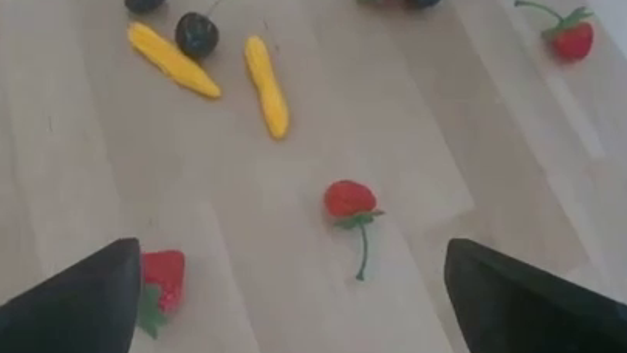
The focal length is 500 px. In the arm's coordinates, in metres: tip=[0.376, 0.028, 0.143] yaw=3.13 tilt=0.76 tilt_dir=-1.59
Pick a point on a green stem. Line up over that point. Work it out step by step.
Green stem: at (520, 3)
Where the gripper would land: (275, 338)
Error right in the image: about 0.167 m
Error up in the image: about 0.215 m
Image right, in the arm's axes = (cos(yaw), sin(yaw)) = (cos(3.13), sin(3.13)) = (-1.000, 0.012)
Image up, in the arm's axes = (-sin(yaw), cos(yaw)) = (-0.012, -1.000)
Move = error right * image right + error up * image up = 0.167 * (-1.000, 0.012) + 0.215 * (-0.012, -1.000) = (-0.170, -0.213) m
Target = tip + move = (0.376, 0.028) + (-0.170, -0.213) = (0.206, -0.185) m
Distance to move = sqrt((-0.170)^2 + (-0.213)^2) = 0.273 m
Lined up before the move (within 0.02 m)? 0.273 >= 0.02, so no
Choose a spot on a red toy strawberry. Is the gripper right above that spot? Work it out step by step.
Red toy strawberry: at (568, 36)
Where the gripper would land: (275, 338)
Error right in the image: about 0.185 m
Error up in the image: about 0.180 m
Image right, in the arm's axes = (cos(yaw), sin(yaw)) = (cos(3.13), sin(3.13)) = (-1.000, 0.012)
Image up, in the arm's axes = (-sin(yaw), cos(yaw)) = (-0.012, -1.000)
Move = error right * image right + error up * image up = 0.185 * (-1.000, 0.012) + 0.180 * (-0.012, -1.000) = (-0.187, -0.178) m
Target = tip + move = (0.376, 0.028) + (-0.187, -0.178) = (0.189, -0.150) m
Distance to move = sqrt((-0.187)^2 + (-0.178)^2) = 0.258 m
Lined up (within 0.02 m)? 0.258 >= 0.02, so no
